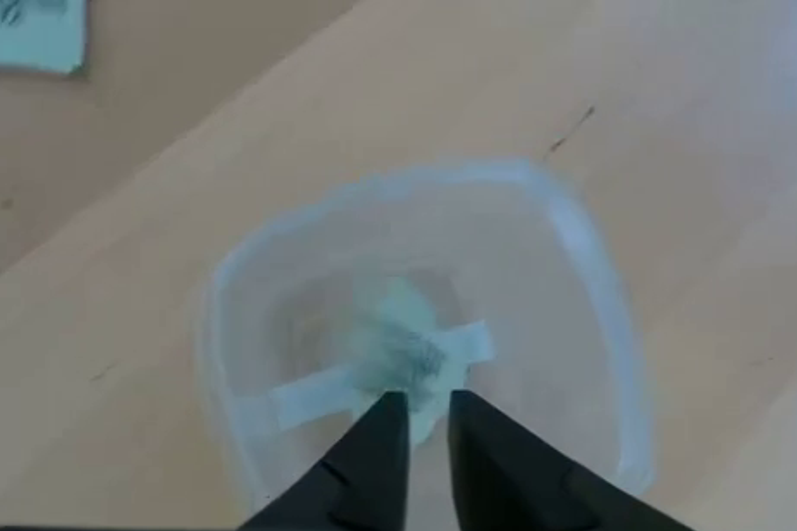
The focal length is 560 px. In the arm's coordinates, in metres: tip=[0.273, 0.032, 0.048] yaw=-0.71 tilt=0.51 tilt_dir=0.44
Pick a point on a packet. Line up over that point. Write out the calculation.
Packet: at (396, 338)
Spot straight below the gripper: (352, 403)
Gap right in the image ≈ 0.013 m
Gap up in the image ≈ 0.019 m
Image right, in the arm's axes = (cos(yaw), sin(yaw)) = (cos(-0.71), sin(-0.71)) = (0.758, -0.652)
Image up, in the arm's axes = (-sin(yaw), cos(yaw)) = (0.652, 0.758)
Move = gap right · image right + gap up · image up = 0.013 · (0.758, -0.652) + 0.019 · (0.652, 0.758) = (0.022, 0.006) m
New position = tip + move = (0.273, 0.032) + (0.022, 0.006) = (0.295, 0.038) m
Distance to move = √(0.022² + 0.006²) = 0.023 m
Lined up to begin with (within 0.02 m)? 0.023 ≥ 0.02, so no
